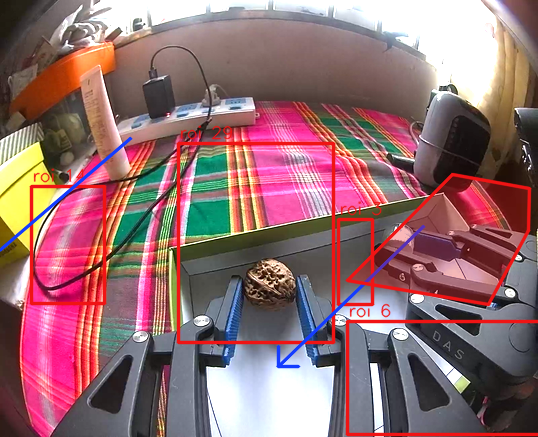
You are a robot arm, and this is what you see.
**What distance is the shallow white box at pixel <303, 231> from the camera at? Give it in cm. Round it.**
13cm

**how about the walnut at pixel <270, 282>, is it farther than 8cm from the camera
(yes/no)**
yes

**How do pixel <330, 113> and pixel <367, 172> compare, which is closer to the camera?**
pixel <367, 172>

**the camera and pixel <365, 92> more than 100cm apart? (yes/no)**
no

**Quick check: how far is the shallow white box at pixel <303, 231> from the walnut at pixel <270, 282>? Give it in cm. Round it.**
4cm

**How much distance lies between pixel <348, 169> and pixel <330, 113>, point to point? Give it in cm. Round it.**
21cm

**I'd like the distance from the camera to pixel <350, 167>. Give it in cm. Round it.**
22cm

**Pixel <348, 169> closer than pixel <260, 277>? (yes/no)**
no

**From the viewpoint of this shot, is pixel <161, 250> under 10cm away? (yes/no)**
no

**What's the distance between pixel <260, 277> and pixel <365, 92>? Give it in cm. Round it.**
55cm

